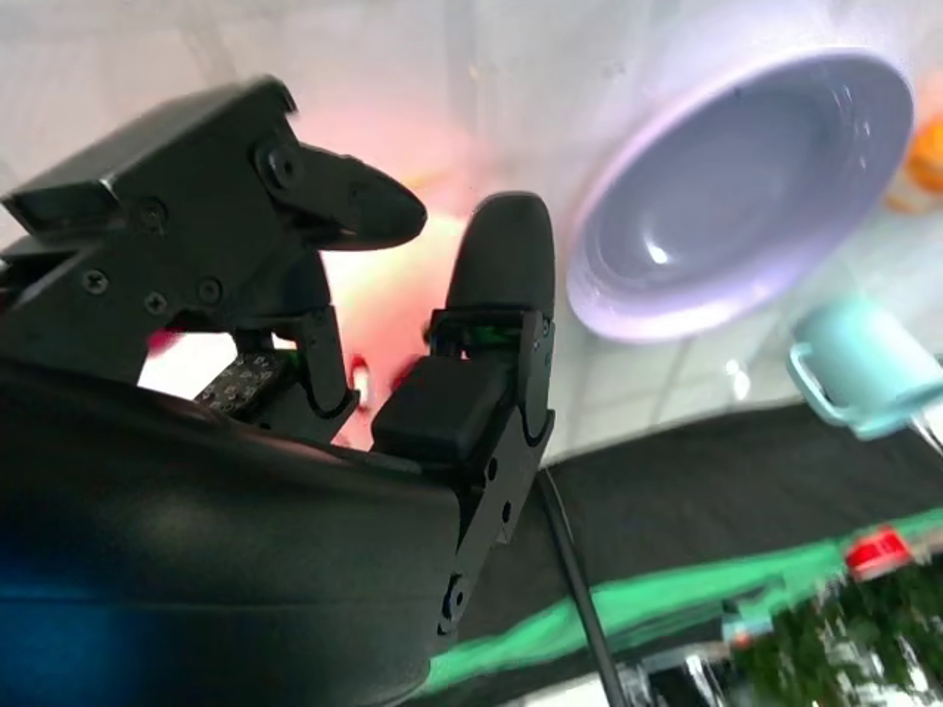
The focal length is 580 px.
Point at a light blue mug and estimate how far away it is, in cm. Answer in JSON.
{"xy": [870, 376], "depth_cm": 42.4}
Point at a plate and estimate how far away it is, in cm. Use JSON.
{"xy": [737, 193], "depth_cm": 33.2}
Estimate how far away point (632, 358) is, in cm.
45.1
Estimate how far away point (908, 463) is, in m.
0.95
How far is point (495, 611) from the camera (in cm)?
81.5
